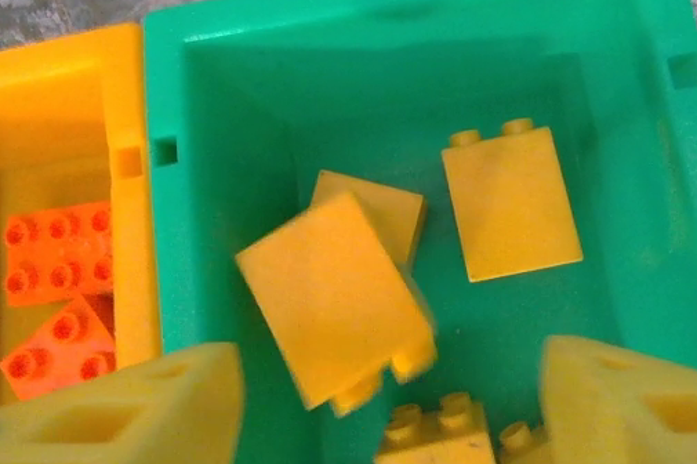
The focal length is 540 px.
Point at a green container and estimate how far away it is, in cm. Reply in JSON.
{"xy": [351, 75], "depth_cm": 15.0}
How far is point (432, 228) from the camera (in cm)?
18.4
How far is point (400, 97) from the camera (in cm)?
17.2
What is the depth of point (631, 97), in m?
0.125
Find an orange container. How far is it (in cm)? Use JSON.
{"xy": [44, 130], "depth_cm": 16.5}
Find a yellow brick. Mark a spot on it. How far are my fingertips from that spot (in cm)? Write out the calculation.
Where the fingertips would meet: pixel (391, 366), depth ~ 9.3 cm
Yellow brick: pixel (514, 217), depth ~ 15.0 cm
Ahead = object depth - fingertip depth = 15.0 - 9.3 = 5.7 cm
Right of the fingertips ~ 3.5 cm
Down from the fingertips ~ -2.0 cm
Distance = sqrt(ahead**2 + right**2 + down**2) = sqrt(5.7**2 + 3.5**2 + (-2.0)**2) = 7.0 cm
